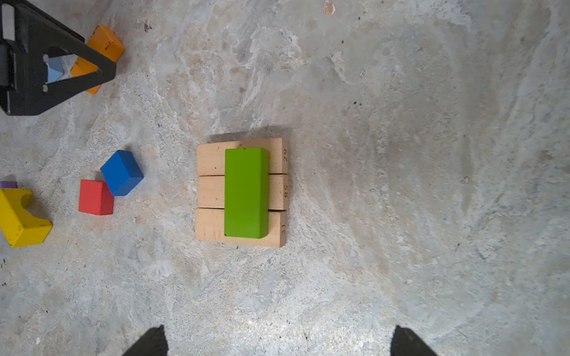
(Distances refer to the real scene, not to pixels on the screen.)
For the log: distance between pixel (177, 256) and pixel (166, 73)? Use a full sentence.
As the crow flies, pixel (177, 256) to pixel (166, 73) is 16.0 cm.
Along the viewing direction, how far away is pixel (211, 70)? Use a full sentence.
Pixel (211, 70) appears at a camera distance of 24.1 cm.
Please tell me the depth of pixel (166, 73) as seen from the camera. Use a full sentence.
The z-distance from the camera to pixel (166, 73) is 25.6 cm.
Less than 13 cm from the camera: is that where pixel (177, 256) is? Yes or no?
no
